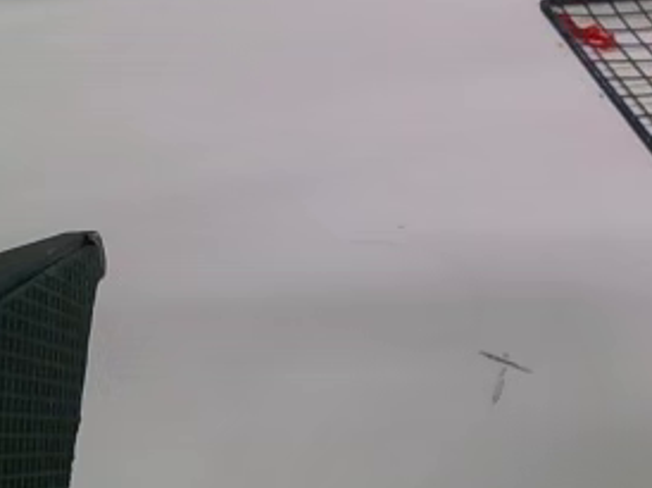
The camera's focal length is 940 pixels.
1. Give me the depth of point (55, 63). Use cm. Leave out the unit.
35.4
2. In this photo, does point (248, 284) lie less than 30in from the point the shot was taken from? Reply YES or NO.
YES
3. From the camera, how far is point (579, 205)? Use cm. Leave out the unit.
30.7
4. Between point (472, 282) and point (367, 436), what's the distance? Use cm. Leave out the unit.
6.5
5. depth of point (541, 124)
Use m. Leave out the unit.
0.339
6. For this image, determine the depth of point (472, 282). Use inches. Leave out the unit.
10.9
